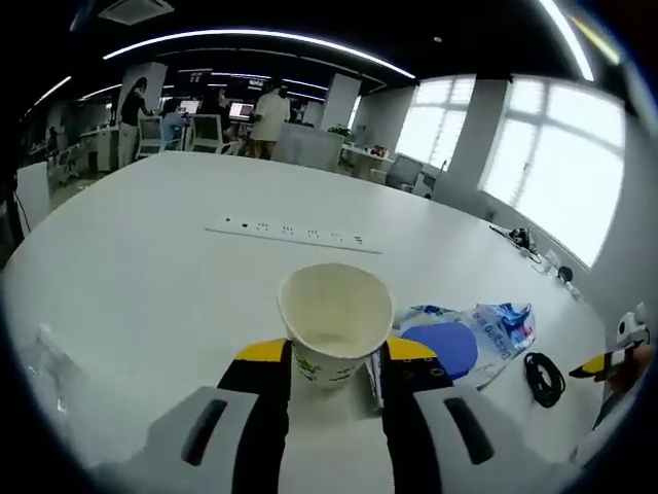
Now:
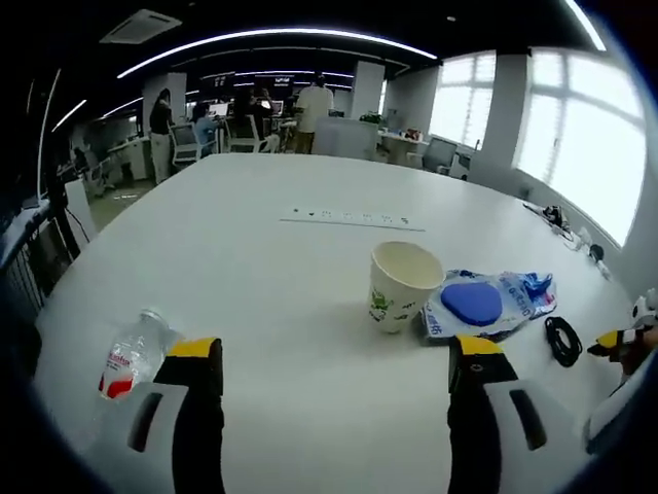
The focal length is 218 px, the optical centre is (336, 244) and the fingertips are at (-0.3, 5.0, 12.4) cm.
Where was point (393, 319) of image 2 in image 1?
[329, 380]
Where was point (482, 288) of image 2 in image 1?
[452, 329]
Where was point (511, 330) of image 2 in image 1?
[490, 380]
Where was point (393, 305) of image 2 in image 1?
[322, 370]
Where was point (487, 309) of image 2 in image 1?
[460, 355]
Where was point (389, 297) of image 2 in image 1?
[314, 363]
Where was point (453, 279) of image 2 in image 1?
[416, 318]
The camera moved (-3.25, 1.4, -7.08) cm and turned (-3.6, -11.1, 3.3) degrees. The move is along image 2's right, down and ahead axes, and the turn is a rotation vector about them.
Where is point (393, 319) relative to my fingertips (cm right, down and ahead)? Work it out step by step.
In image 1: (329, 380)
Lens distortion: too large to triangulate
Depth ~ 19.7 cm
Right of the camera ~ 5.5 cm
Down from the camera ~ 7.3 cm
Offset = (right, down, depth) - fingertips = (5.5, 7.3, 19.7) - (-0.3, 5.0, 12.4) = (5.8, 2.3, 7.3) cm
Between the fingers? no
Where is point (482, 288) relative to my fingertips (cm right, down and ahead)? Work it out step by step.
In image 1: (452, 329)
Lens distortion: too large to triangulate
Depth ~ 26.8 cm
Right of the camera ~ 22.0 cm
Down from the camera ~ 6.6 cm
Offset = (right, down, depth) - fingertips = (22.0, 6.6, 26.8) - (-0.3, 5.0, 12.4) = (22.3, 1.6, 14.4) cm
Between the fingers? no
